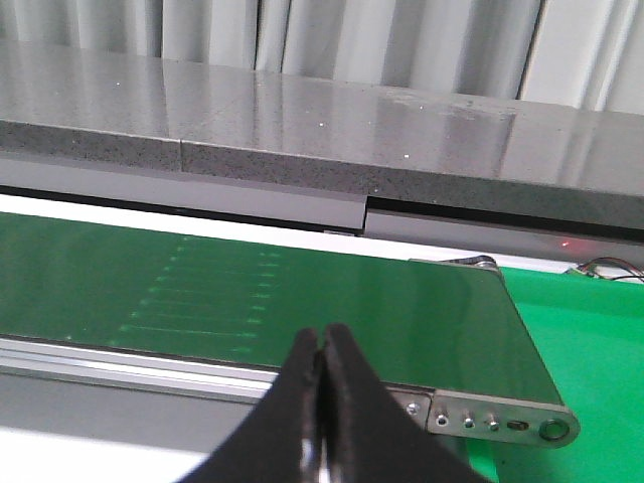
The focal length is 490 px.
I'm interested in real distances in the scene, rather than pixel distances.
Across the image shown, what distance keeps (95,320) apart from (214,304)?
0.07m

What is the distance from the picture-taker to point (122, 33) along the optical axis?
3.703 ft

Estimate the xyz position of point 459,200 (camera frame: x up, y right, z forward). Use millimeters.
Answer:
(33, 161, 568)

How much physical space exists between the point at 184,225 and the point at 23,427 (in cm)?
29.8

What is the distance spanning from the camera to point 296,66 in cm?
111.0

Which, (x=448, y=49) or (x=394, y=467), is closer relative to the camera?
(x=394, y=467)

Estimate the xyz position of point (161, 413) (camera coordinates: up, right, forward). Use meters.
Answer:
(-0.122, -0.105, 0.333)

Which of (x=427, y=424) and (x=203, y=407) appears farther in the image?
(x=203, y=407)

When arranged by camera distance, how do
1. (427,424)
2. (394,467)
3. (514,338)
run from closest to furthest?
(394,467)
(427,424)
(514,338)

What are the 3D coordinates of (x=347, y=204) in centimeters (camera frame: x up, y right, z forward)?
(3.0, 3.5, 59.3)

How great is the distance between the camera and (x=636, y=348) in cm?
44.8

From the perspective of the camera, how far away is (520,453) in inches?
12.90

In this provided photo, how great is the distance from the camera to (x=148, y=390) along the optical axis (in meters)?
0.32

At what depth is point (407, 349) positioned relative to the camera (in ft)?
1.01

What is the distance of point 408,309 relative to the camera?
0.35 meters

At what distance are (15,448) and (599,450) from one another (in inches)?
14.66

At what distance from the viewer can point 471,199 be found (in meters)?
0.57

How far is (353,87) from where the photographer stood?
1.03 m

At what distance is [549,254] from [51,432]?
542 mm

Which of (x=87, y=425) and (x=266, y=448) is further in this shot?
(x=87, y=425)

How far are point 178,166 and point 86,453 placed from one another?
0.34m

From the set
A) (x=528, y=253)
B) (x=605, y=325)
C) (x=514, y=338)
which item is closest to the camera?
(x=514, y=338)

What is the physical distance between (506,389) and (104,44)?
1.16 m
